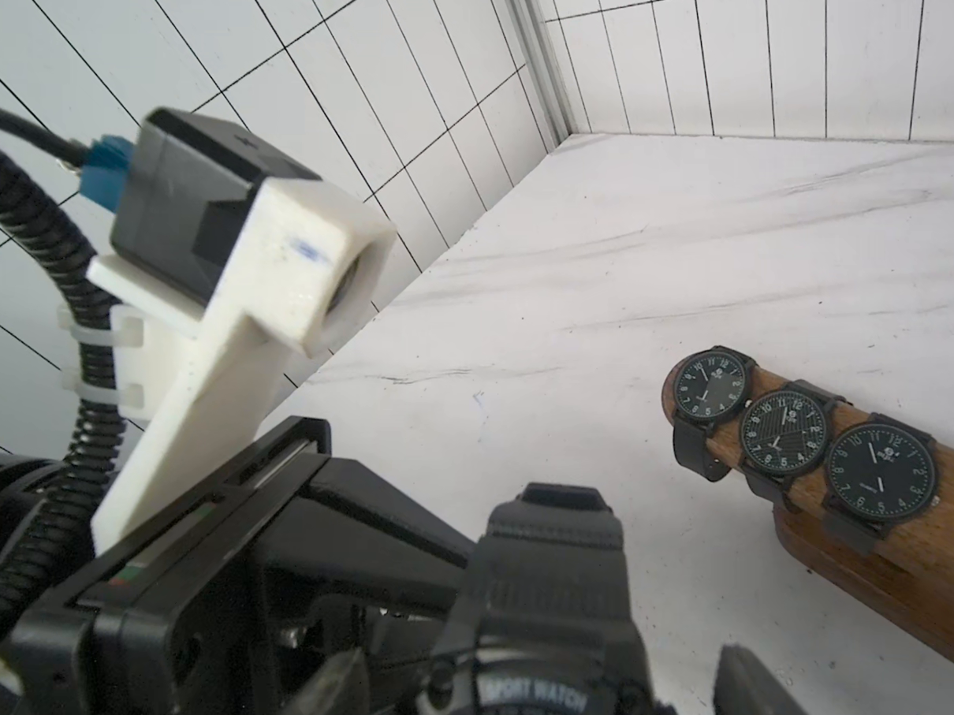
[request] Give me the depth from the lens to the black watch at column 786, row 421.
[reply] ~255 mm.
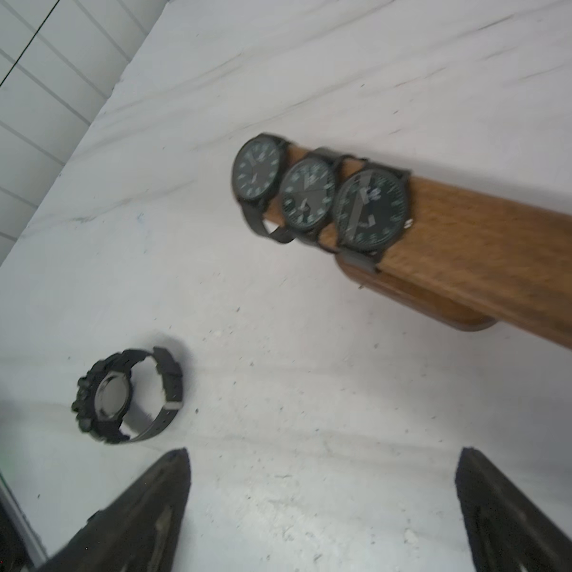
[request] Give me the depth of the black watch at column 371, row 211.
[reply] ~139 mm.
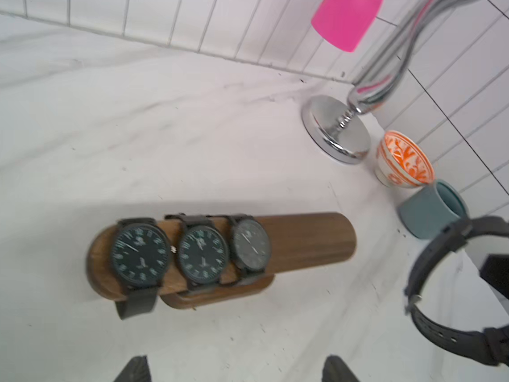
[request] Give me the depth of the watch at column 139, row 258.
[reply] ~188 mm.
